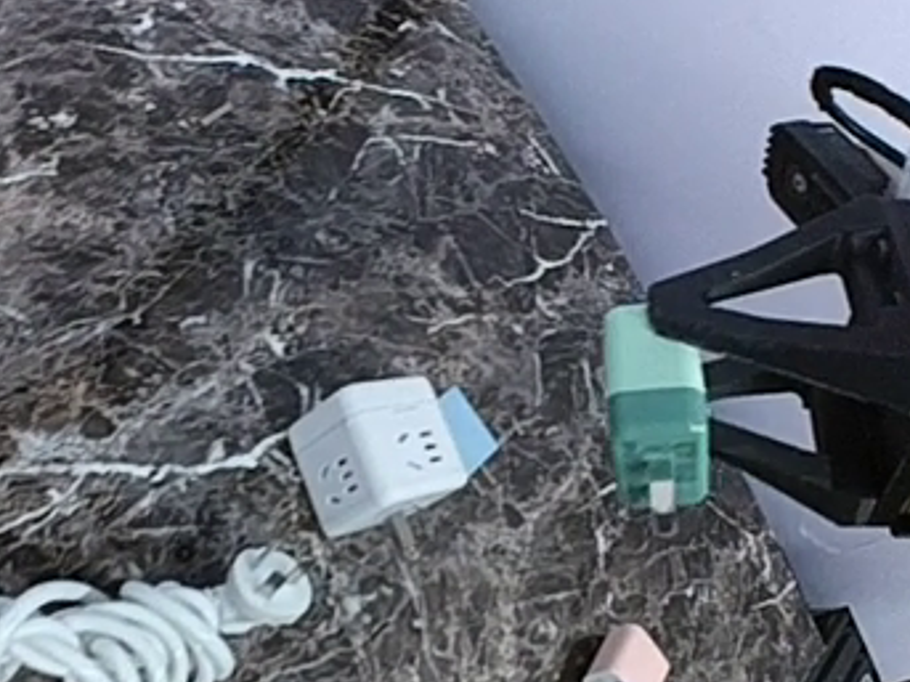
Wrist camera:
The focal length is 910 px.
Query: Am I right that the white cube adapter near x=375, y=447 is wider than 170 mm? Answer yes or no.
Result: no
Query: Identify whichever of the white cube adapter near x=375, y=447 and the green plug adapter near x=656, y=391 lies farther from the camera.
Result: the white cube adapter
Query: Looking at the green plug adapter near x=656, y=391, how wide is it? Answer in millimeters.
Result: 25 mm
